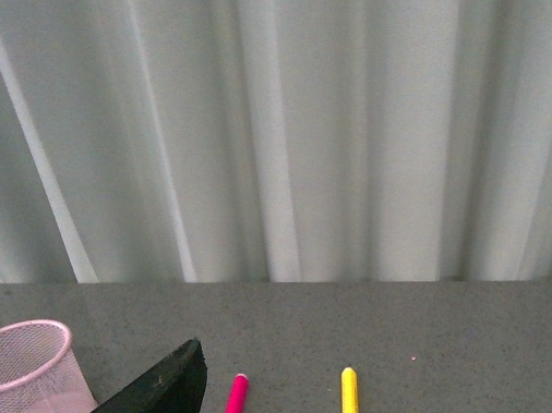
Input: What is the projected distance from the fingertips to the pink pen along the approach direction? Roughly is fine. Don't use digits.
Output: twenty-three centimetres
Input: teleop check: sideways distance from claw to the pink pen? Roughly is fine. Don't use digits.
Output: left by eleven centimetres
Input: In this camera frame, is the pink pen above or below where the gripper is pointing, i.e. should it move up or down?
Output: down
